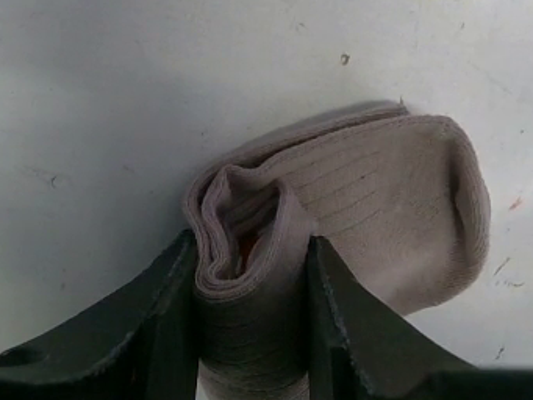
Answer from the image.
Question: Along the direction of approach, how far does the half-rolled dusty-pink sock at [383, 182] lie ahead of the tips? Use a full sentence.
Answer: Along the tool axis, the half-rolled dusty-pink sock at [383, 182] sits beyond the tool tip by 2.6 centimeters.

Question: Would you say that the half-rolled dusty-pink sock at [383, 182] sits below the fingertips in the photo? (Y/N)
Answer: N.

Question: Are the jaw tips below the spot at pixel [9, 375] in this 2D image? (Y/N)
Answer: N.

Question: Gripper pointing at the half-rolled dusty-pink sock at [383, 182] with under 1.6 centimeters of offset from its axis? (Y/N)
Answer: N.

